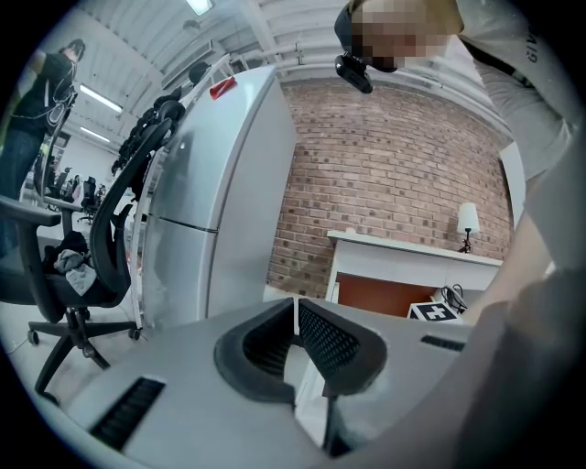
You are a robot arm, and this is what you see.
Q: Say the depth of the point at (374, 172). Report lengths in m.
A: 0.811 meters or so.
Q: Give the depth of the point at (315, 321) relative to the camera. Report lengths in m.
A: That's 0.082 meters.
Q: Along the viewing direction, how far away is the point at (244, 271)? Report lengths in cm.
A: Estimated at 59.1 centimeters.
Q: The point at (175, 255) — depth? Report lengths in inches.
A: It's 15.2 inches away.
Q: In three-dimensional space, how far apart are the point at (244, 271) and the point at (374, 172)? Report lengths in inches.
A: approx 38.6 inches
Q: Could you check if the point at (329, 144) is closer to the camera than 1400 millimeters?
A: Yes
